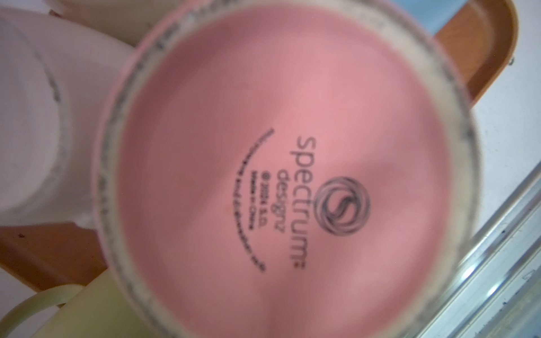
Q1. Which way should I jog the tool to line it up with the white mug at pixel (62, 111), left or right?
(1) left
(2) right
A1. (1) left

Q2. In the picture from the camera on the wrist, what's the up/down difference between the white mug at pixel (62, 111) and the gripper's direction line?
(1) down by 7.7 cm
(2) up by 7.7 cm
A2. (2) up by 7.7 cm

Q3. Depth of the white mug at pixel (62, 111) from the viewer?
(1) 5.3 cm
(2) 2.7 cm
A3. (1) 5.3 cm

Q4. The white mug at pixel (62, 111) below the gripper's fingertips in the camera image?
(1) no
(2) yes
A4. (1) no

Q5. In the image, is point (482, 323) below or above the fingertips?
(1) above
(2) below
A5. (2) below

